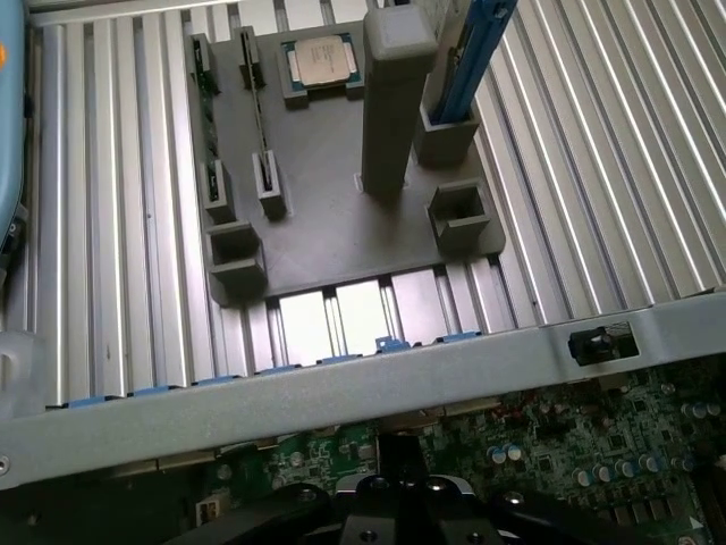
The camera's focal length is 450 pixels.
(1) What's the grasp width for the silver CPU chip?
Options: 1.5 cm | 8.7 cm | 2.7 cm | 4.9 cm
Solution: 4.9 cm
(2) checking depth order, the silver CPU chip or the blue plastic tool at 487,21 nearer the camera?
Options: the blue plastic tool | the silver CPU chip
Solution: the blue plastic tool
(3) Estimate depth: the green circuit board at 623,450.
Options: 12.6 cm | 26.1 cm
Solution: 26.1 cm
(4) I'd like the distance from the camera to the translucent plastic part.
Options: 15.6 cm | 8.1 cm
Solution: 15.6 cm
